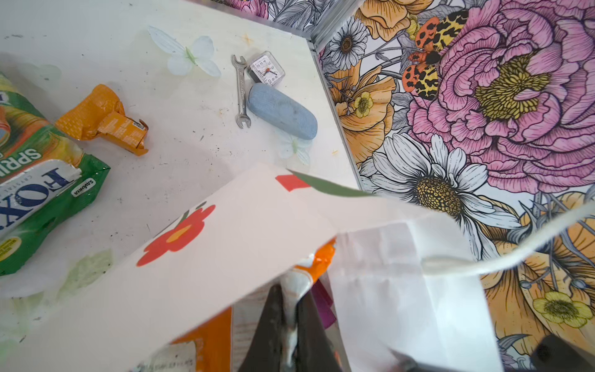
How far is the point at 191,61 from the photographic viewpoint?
0.360 meters

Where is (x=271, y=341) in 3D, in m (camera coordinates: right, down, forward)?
(-0.006, 0.047, 0.064)

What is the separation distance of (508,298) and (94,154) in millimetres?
749

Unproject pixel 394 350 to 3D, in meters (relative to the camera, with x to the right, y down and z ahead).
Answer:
(0.044, 0.068, 0.089)

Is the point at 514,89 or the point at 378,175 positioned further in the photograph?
the point at 378,175

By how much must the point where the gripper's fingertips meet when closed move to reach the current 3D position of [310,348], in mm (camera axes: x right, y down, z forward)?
(7, -3, -30)

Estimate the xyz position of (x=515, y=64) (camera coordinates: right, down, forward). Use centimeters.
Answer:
(39.3, -18.6, 36.4)

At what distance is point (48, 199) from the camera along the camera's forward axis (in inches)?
8.10

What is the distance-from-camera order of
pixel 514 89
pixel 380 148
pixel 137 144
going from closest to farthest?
pixel 137 144 < pixel 514 89 < pixel 380 148

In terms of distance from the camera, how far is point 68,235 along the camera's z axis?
22.0 centimetres

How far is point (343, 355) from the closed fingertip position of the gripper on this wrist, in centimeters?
3.8

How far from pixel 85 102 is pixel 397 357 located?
1.170ft

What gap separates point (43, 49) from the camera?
25.1 cm

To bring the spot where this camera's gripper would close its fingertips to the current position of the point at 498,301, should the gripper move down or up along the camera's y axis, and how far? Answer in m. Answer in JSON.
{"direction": "down", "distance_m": 0.190}

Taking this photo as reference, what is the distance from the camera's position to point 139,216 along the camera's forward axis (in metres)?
0.260

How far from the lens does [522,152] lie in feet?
1.235

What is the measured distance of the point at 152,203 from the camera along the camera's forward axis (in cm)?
27.1

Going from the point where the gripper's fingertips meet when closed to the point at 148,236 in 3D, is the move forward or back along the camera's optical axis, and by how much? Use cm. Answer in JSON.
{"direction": "forward", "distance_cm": 16.5}

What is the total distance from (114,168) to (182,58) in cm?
20.5

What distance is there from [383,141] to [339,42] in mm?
300

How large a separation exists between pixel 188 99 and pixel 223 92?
2.57 inches

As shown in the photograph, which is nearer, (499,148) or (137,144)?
(137,144)

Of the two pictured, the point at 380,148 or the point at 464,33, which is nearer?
the point at 464,33

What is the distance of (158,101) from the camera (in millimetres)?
310

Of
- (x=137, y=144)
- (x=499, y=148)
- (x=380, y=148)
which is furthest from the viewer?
(x=380, y=148)

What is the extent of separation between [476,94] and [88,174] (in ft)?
2.071

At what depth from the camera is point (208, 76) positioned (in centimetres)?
37.1
